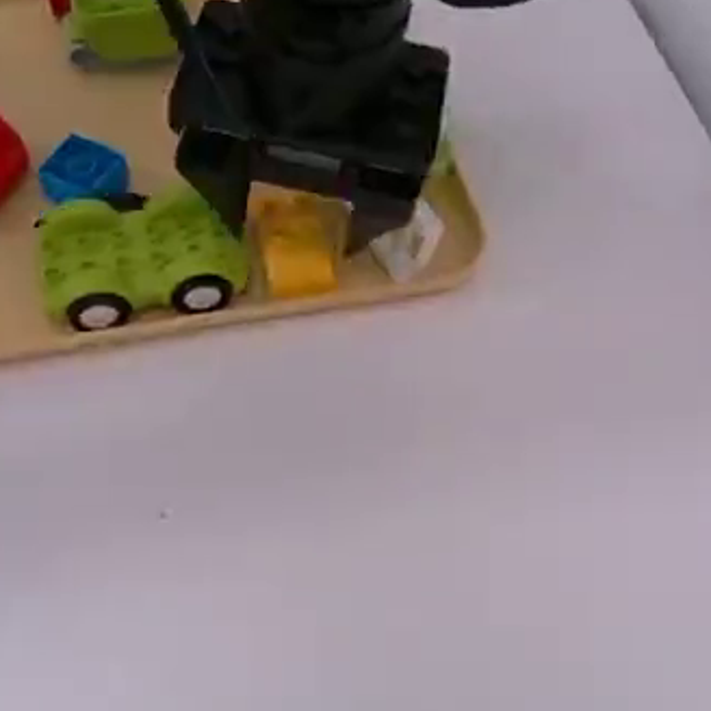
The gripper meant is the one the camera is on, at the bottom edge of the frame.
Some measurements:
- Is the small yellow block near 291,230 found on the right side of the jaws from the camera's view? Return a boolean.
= False
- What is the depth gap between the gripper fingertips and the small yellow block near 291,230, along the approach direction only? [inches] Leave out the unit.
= 13.5
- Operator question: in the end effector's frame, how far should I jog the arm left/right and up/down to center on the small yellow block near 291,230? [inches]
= left 1.3 and down 1.5
